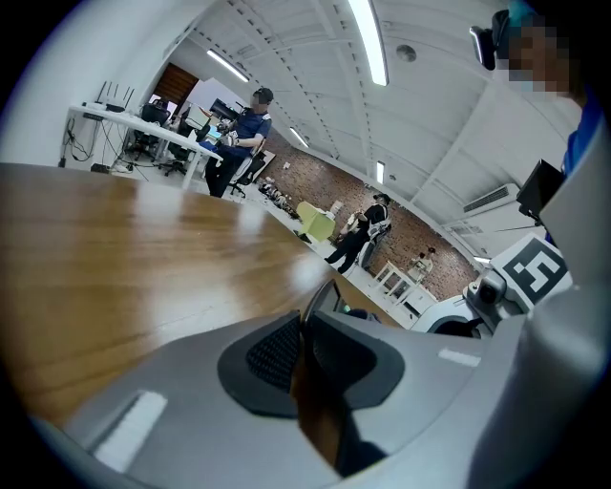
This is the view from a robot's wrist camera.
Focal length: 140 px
Quick one: depth of the spot at pixel (230, 320)? [cm]
11.3 cm
In three-dimensional space, how far apart are the spot at pixel (249, 223) and the spot at pixel (248, 271)? [cm]
17.2 cm
Find the distance between the spot at pixel (248, 271) and the camera. [cm]
18.5 cm
From the camera, how far is the spot at pixel (249, 223)? [cm]
32.4 cm
what is distance of the spot at pixel (195, 210) to the camera
[cm]
21.7 cm
